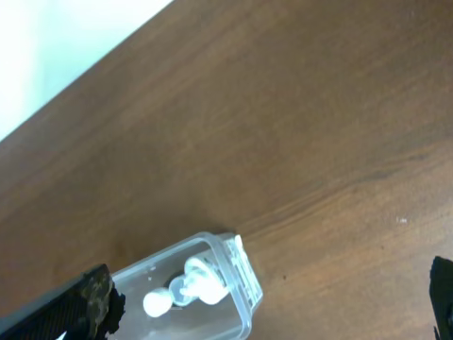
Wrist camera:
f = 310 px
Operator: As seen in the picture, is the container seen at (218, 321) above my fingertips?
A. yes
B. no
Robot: B.
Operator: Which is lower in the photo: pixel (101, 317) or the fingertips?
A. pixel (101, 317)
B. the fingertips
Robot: A.
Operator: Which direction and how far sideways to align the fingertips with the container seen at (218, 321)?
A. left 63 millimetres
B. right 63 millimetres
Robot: A.
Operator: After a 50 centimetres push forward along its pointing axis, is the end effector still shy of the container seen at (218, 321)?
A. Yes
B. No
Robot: B.
